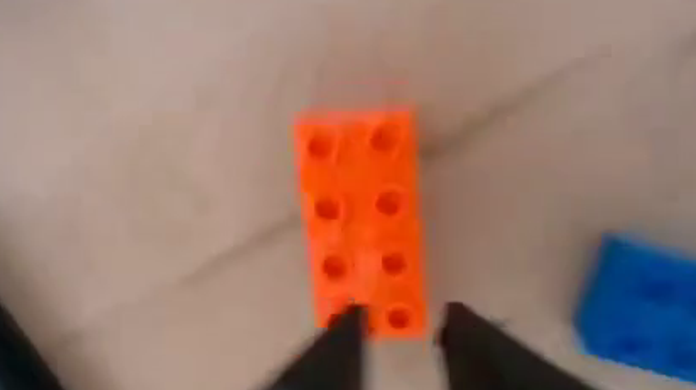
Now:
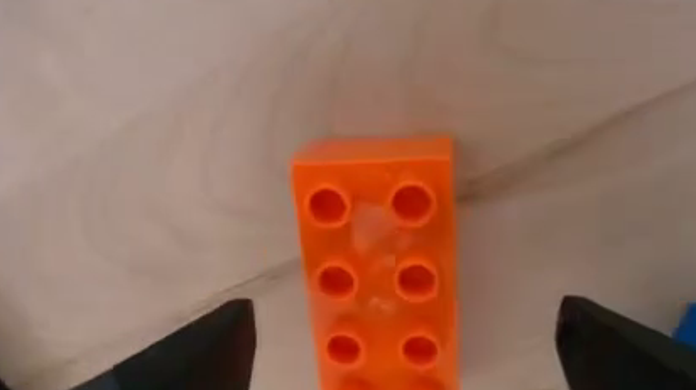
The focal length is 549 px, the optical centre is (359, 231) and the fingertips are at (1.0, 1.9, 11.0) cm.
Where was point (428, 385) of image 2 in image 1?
[401, 294]
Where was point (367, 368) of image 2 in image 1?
[353, 283]
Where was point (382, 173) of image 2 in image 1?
[361, 123]
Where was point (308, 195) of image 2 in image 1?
[306, 143]
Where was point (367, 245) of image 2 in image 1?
[351, 180]
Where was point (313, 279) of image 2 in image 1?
[310, 210]
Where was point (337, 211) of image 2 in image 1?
[327, 155]
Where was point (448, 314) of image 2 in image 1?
[415, 231]
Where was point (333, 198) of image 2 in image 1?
[324, 146]
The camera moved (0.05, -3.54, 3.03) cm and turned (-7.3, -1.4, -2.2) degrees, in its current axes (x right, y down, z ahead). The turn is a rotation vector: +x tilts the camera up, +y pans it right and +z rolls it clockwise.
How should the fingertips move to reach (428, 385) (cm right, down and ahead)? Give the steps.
Match in image 1: (401, 294)
Lens distortion: small
With the camera's turn undone = (401, 294) rotated by (7.3, 1.4, 2.2) degrees = (413, 226)
Parallax in y = 226 − 385 = -159 px
Pixels from centre = 226 − 231 = -5 px
Depth = (focal length × move down − pixels from centre × move ahead) / parallax = (549 × (-3.54) − (-5) × 3.03) / (-159) = (-1943.46 − (-15.15)) / (-159) = -1928.31 / (-159) = 12.1 cm
Right of the camera = (x − centre x) × depth / focal length = (428 − 359) × 12.1 / 549 = 1.5 cm
Down from the camera = (y − centre y) × depth / focal length = (385 − 231) × 12.1 / 549 = 3.4 cm
Offset = (right, down, depth) − fingertips = (1.5, 3.4, 12.1) − (1.0, 1.9, 11.0) = (0.5, 1.5, 1.1) cm
Would closing now pinch that exact spot? no
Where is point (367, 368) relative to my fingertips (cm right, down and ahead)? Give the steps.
Match in image 1: (353, 283)
Lens distortion: small
With the camera's turn undone = (353, 283) rotated by (7.3, 1.4, 2.2) degrees = (366, 213)
Parallax in y = 213 − 368 = -155 px
Pixels from centre = 213 − 231 = -18 px
Depth = (focal length × move down − pixels from centre × move ahead) / parallax = (549 × (-3.54) − (-18) × 3.03) / (-155) = (-1943.46 − (-54.54)) / (-155) = -1888.92 / (-155) = 12.2 cm
Right of the camera = (x − centre x) × depth / focal length = (367 − 359) × 12.2 / 549 = 0.2 cm
Down from the camera = (y − centre y) × depth / focal length = (368 − 231) × 12.2 / 549 = 3.0 cm
Offset = (right, down, depth) − fingertips = (0.2, 3.0, 12.2) − (1.0, 1.9, 11.0) = (-0.8, 1.1, 1.2) cm
Would closing now pinch that exact spot? maybe
